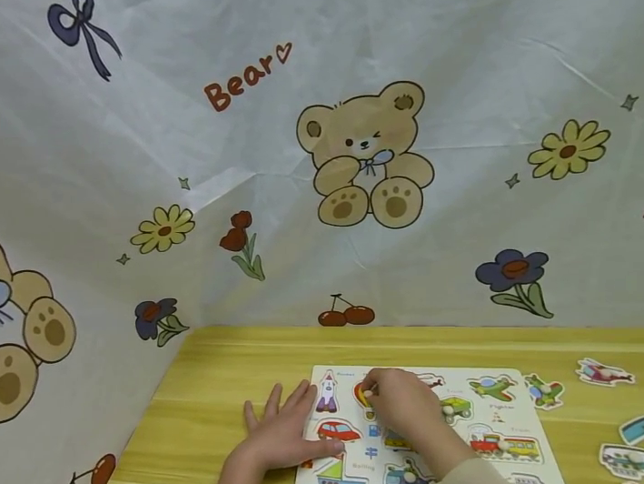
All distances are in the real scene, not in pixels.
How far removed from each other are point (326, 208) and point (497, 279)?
0.938 feet

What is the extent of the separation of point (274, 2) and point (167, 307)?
20.10 inches

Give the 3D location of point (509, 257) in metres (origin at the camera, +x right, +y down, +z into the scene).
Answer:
(0.270, 0.026, 0.653)

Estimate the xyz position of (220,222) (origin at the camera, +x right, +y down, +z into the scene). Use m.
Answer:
(-0.164, -0.034, 0.671)

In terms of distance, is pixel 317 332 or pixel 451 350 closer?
pixel 451 350

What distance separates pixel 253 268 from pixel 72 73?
0.408 meters

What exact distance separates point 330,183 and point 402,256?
0.171 metres

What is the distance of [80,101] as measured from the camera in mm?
382

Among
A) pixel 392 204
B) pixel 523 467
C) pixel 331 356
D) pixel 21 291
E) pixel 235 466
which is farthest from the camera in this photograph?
pixel 331 356

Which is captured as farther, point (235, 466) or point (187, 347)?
point (187, 347)

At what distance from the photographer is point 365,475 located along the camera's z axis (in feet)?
1.675

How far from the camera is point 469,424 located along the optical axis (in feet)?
1.836

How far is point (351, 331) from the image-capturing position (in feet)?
2.447

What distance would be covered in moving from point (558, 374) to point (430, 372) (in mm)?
171

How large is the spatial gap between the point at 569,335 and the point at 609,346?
0.050 meters

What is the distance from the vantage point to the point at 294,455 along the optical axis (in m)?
0.503

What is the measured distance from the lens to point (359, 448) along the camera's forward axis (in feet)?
1.780

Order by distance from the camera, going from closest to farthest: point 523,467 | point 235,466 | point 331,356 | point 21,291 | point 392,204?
point 21,291 < point 235,466 < point 523,467 < point 392,204 < point 331,356

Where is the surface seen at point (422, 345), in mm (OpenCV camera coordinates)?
(159, 186, 702)

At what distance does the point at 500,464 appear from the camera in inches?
20.24

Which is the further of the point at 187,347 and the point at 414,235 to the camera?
the point at 187,347

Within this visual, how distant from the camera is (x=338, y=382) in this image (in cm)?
64.3

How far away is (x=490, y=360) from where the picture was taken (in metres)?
0.659
